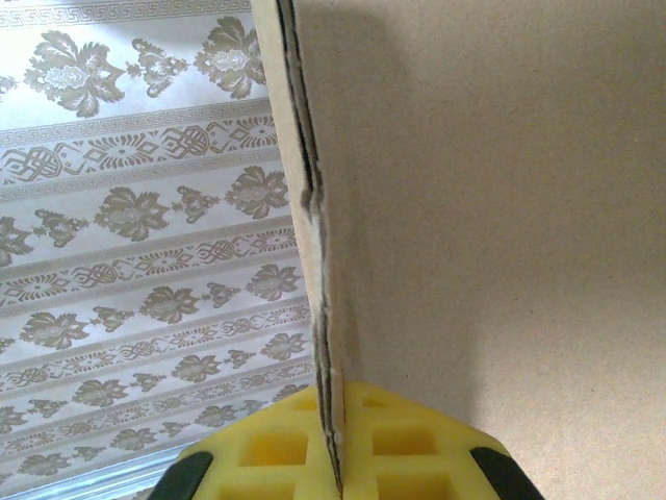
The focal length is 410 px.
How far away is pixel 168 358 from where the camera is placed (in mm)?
579

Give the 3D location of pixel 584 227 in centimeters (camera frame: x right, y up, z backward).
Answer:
(7.1, 0.6, -11.6)

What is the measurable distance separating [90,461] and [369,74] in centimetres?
81.7

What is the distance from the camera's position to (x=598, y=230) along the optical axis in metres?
0.117

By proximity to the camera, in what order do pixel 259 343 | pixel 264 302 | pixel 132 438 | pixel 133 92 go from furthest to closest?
pixel 132 438
pixel 259 343
pixel 264 302
pixel 133 92

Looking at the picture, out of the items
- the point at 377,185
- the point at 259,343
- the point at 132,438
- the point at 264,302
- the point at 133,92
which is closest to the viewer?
the point at 377,185

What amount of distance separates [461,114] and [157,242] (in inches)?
16.78

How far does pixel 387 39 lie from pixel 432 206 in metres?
0.041

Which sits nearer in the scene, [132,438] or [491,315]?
[491,315]

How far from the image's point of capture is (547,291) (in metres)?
0.117

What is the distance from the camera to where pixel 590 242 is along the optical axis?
0.117 meters

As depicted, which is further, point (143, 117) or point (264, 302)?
point (264, 302)

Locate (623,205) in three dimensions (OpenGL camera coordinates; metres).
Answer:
(0.085, 0.013, -0.119)

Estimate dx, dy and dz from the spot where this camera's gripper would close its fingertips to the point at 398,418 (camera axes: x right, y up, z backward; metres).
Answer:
(0.010, 0.005, 0.020)

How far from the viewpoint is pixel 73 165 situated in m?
0.378

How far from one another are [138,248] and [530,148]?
442mm

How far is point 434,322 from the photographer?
0.111 m

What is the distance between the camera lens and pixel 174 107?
37.3 centimetres

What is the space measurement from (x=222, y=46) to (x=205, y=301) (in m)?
0.313

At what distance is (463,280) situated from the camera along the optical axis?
0.110m

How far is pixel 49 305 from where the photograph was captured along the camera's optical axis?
1.527ft

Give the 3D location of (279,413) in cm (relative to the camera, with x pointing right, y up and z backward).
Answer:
(-1.1, -3.1, -7.7)

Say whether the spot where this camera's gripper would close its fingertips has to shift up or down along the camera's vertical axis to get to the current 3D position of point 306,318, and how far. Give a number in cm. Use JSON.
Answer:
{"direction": "down", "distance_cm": 6.7}

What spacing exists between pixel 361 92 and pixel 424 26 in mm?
21

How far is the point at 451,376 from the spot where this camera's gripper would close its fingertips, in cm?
4.0

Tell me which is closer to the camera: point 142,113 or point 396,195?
point 396,195

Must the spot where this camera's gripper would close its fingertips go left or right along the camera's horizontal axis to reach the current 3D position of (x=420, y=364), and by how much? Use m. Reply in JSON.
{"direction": "right", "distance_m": 0.022}
